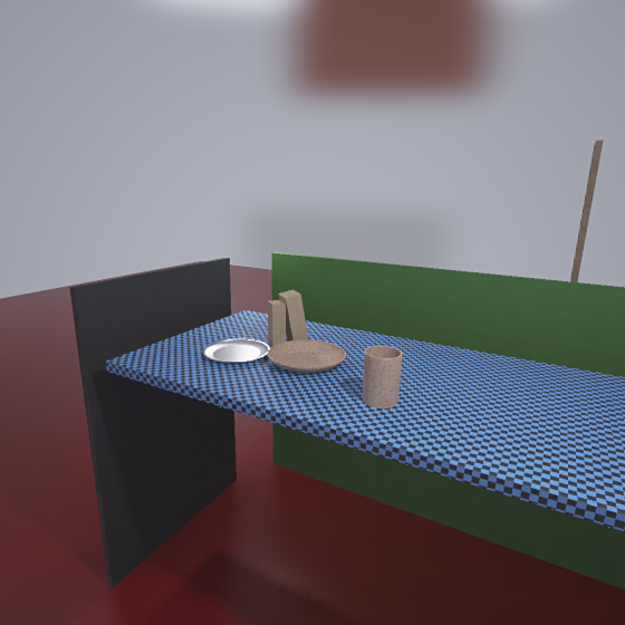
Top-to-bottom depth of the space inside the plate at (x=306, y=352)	1 in
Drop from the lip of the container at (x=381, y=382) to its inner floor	4 in
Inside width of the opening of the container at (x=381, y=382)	3 in
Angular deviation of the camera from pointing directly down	74°
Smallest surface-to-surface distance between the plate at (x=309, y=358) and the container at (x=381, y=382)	5 in
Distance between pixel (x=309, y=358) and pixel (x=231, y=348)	9 in
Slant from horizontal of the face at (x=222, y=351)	2°
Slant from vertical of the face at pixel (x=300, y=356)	89°
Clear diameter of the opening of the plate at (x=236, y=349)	7 in
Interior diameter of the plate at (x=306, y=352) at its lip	7 in
